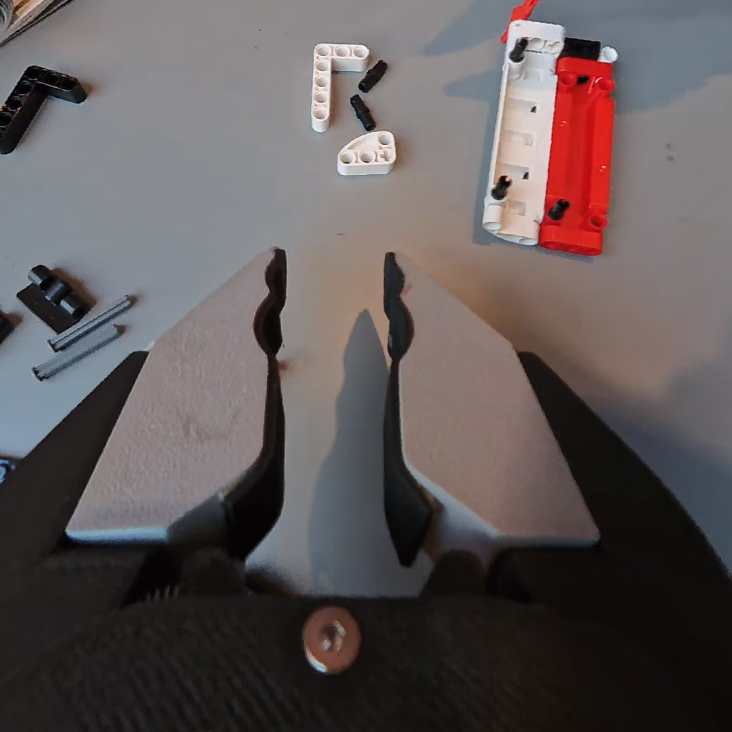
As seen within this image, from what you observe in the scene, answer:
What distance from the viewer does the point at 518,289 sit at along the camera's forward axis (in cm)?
19.1

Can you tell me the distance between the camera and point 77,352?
167mm

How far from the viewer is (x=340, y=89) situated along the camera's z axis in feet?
0.645

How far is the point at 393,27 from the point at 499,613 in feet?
0.767

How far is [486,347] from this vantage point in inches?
3.84

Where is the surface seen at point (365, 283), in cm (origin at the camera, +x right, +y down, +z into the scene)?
(-0.1, -3.4, 18.5)

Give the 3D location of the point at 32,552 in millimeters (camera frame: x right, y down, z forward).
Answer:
(-42, 23, 62)

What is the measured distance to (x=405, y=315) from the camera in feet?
0.340

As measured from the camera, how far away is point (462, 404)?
8.5cm

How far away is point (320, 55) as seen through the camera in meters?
0.193

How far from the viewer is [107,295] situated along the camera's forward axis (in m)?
0.175

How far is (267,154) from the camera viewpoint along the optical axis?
0.189 meters

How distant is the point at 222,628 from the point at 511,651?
3.0cm

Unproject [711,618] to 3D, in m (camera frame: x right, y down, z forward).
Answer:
(0.039, 0.028, 0.062)

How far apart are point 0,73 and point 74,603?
0.763 feet
